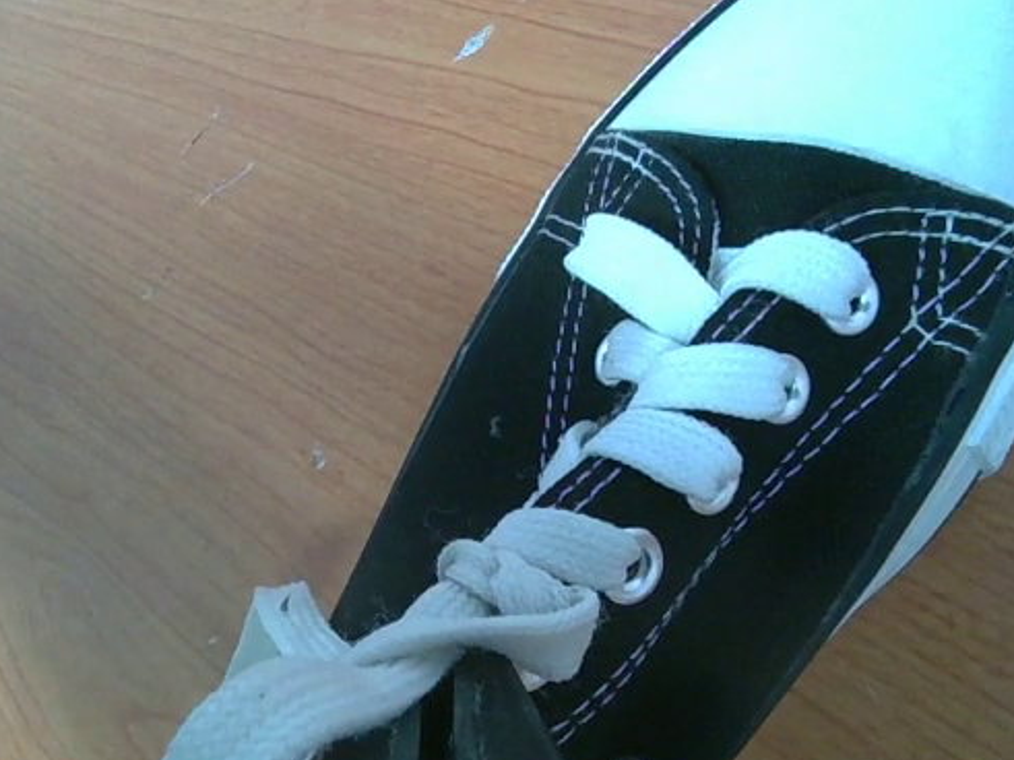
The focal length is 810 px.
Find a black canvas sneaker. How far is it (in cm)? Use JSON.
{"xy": [775, 319], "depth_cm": 10.7}
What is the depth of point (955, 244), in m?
0.11
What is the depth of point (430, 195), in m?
0.21
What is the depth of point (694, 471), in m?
0.10
